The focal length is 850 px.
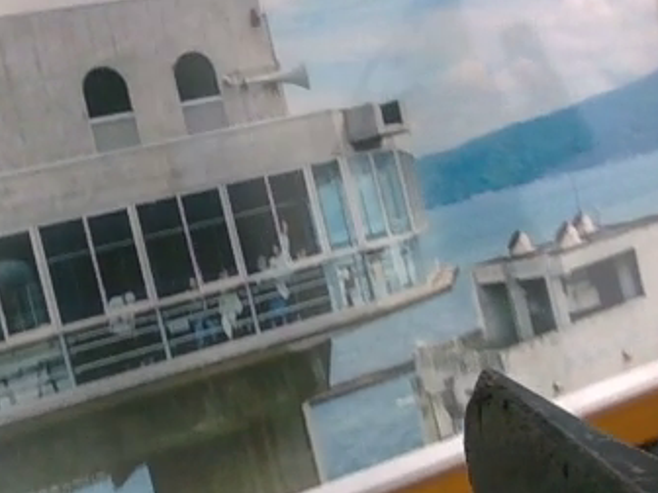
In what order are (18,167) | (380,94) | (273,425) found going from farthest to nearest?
(380,94)
(273,425)
(18,167)

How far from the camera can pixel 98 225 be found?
30.0 centimetres

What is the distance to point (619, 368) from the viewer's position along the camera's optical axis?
15.49 inches

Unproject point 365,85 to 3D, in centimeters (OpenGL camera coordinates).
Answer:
(1.4, 6.7, -35.6)

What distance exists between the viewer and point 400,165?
1.179 ft

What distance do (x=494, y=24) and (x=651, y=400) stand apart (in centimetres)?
18.4

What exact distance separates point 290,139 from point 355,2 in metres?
0.066

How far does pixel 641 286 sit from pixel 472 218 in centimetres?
9.5

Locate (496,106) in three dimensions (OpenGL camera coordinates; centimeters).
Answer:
(7.2, 6.1, -38.1)

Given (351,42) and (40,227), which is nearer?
(40,227)

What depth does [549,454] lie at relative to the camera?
11.0 cm

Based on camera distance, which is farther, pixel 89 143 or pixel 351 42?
pixel 351 42

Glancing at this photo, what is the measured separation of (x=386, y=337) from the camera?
34.8 centimetres

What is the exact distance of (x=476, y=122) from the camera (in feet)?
1.235

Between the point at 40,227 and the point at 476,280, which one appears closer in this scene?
the point at 40,227

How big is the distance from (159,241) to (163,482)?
89mm

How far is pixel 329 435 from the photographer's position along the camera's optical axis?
1.092ft

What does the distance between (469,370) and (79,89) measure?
0.194 metres

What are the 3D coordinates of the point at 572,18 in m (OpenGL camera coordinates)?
(0.110, 0.104, -0.403)

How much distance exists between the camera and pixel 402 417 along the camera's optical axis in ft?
1.132

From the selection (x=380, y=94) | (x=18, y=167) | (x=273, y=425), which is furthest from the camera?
(x=380, y=94)

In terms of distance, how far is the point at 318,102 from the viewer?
1.132 ft

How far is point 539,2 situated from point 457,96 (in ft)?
0.211
